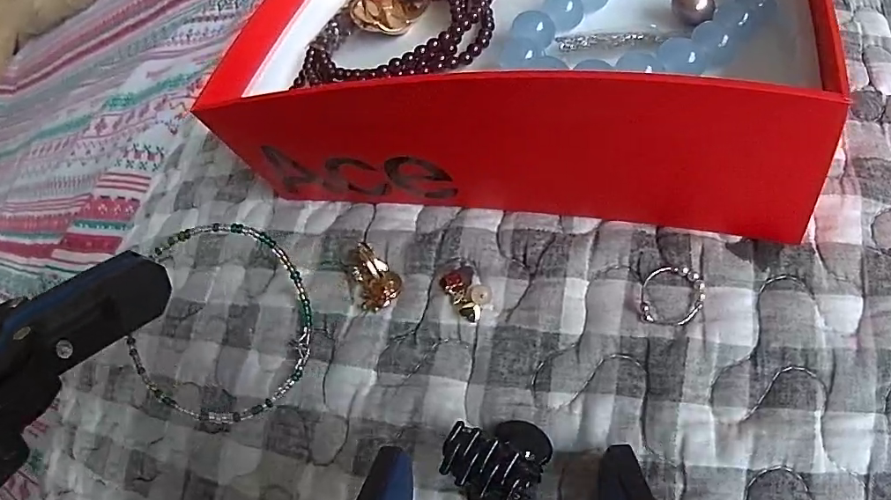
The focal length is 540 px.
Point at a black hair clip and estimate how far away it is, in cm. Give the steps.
Position in the image: (495, 469)
Edges: (444, 440), (537, 485)
Apparent span = √((537 − 444)² + (485 − 440)²) = 103 px
True span ≈ 2.4 cm
Distance from the camera = focal length × true span / apparent span = 540 × 2.4 / 103 = 12.6 cm
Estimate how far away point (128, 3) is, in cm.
48.6
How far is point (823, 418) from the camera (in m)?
0.116
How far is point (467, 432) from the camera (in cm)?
12.3
